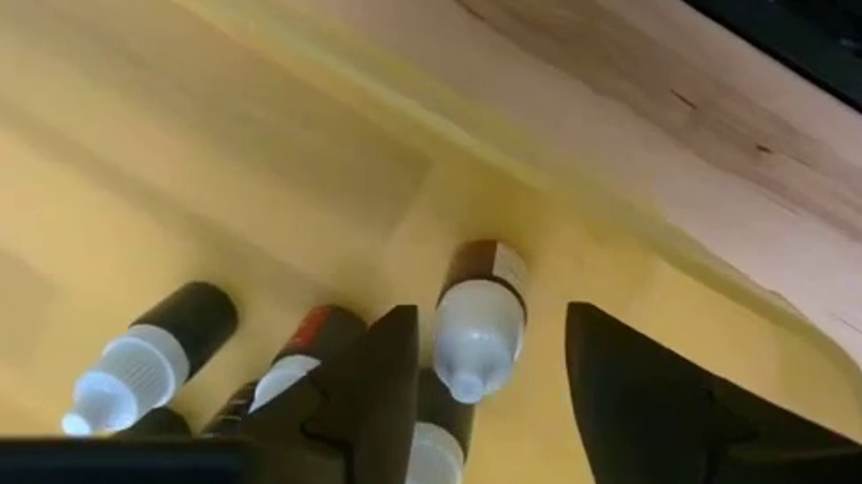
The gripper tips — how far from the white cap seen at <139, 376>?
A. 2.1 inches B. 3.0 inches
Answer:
B
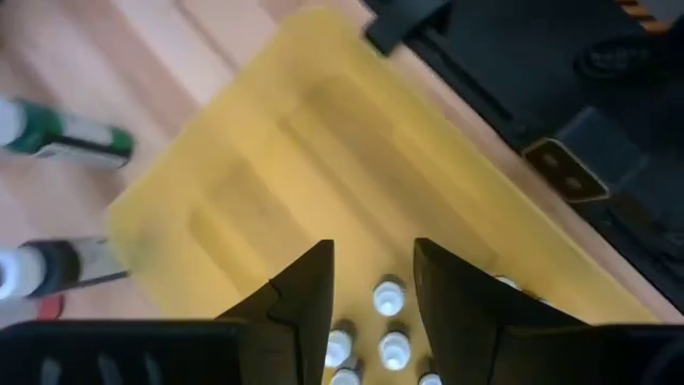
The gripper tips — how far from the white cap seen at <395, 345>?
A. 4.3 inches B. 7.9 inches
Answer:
A
